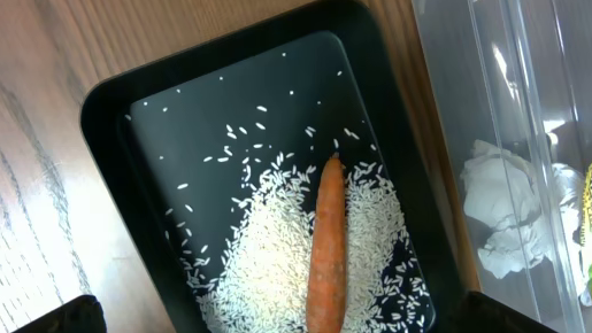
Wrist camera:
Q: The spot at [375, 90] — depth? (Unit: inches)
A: roughly 10.3 in
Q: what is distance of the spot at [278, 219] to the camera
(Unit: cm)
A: roughly 26.9 cm
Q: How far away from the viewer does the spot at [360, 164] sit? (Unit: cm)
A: roughly 27.9 cm
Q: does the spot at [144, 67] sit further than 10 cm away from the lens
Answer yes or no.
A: yes
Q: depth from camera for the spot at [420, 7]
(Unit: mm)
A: roughly 281 mm
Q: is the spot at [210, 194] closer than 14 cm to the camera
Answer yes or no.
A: no
